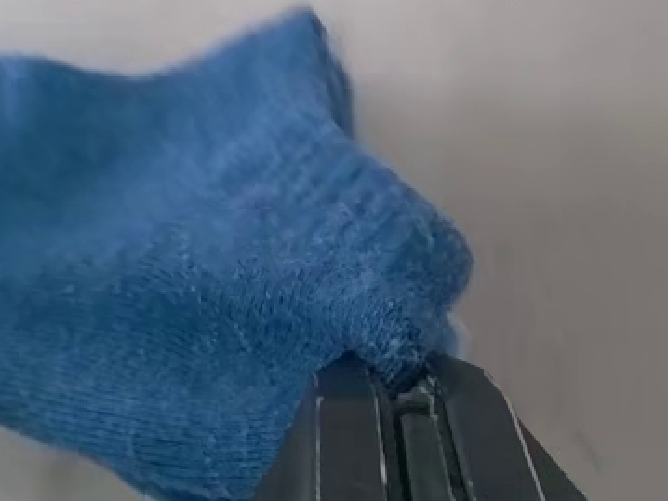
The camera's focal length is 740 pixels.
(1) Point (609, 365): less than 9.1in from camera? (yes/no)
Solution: Yes.
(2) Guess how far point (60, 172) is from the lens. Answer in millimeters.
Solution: Estimated at 153mm.
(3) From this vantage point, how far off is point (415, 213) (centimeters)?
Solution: Roughly 9.9cm.
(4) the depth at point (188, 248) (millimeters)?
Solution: Its depth is about 116mm.
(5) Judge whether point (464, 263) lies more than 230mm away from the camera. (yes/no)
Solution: No.
